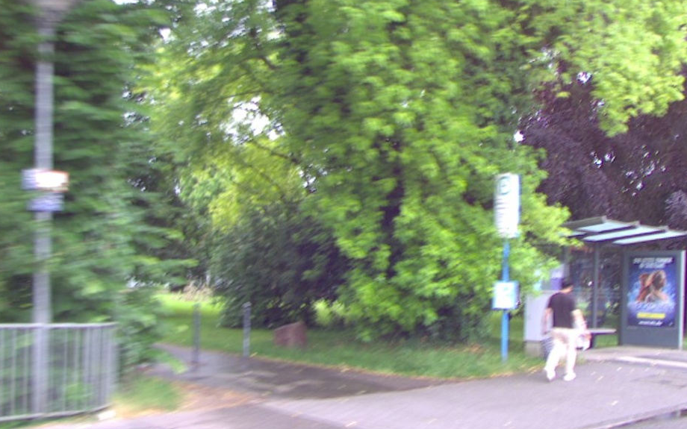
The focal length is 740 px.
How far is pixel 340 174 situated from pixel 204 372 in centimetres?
432

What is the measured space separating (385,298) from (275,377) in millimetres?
3404

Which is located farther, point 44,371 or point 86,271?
point 86,271

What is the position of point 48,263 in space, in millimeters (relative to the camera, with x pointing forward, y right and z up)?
(7299, -2991, -473)

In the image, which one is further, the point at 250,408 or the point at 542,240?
the point at 542,240

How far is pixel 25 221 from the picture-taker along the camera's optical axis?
724 cm

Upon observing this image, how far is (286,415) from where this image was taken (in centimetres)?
803

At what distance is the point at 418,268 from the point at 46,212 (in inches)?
306

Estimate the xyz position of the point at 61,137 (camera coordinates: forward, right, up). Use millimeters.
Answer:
(8174, -3154, 831)

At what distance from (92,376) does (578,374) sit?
8660 mm

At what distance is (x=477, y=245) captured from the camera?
13.8 meters

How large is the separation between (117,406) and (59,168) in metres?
2.66

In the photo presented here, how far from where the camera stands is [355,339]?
1546 cm

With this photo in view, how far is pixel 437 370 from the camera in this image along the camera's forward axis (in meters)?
12.7

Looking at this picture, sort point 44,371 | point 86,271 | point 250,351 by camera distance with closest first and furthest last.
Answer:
point 44,371 < point 86,271 < point 250,351

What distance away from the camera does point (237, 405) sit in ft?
28.0

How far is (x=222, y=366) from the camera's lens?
41.0ft

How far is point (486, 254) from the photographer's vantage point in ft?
45.1

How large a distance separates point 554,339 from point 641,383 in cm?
149

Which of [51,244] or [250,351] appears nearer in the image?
[51,244]

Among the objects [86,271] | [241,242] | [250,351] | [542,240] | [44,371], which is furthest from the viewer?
[241,242]

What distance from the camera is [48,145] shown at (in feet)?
26.2

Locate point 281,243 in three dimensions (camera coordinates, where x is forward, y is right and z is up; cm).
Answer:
(1968, -166, -75)
